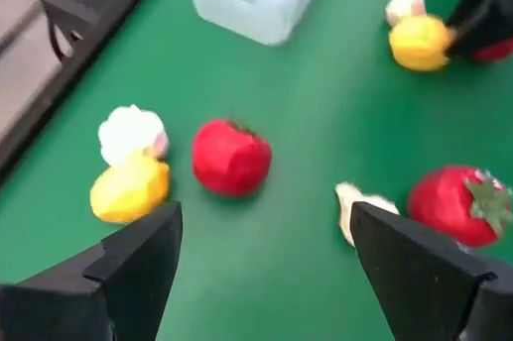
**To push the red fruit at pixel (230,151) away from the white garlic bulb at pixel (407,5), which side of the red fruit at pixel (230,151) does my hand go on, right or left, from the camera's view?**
right

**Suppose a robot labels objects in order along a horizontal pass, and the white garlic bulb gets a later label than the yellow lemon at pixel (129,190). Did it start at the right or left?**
left

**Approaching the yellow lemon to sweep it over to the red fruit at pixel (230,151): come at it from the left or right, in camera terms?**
left

